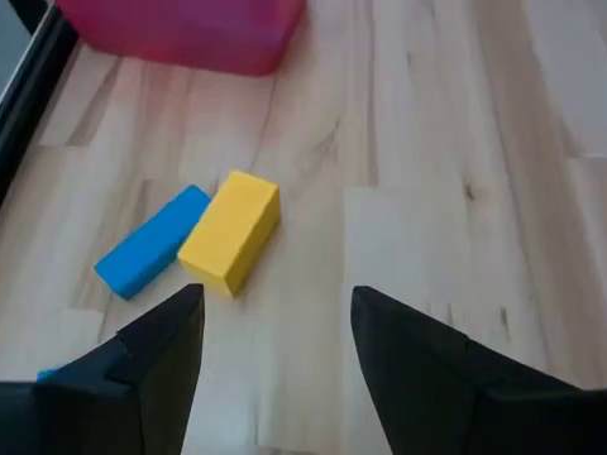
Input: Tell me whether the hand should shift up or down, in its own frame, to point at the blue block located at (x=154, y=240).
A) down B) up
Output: A
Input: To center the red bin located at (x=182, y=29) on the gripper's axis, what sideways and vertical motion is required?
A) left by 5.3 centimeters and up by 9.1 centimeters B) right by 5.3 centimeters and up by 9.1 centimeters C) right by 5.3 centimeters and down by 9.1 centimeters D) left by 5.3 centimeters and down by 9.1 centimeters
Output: A
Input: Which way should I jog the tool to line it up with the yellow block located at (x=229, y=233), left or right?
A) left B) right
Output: A
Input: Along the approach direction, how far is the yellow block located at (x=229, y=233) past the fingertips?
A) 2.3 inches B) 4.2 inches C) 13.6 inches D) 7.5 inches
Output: B
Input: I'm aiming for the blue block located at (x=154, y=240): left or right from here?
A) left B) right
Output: A
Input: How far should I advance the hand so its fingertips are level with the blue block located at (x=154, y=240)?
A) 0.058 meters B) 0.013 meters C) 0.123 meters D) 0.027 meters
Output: C
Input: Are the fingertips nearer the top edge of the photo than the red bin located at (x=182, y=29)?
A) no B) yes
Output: A
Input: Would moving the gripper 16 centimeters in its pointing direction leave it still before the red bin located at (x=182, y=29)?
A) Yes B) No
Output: A
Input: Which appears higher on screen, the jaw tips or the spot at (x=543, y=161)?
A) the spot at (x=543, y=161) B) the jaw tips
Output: A
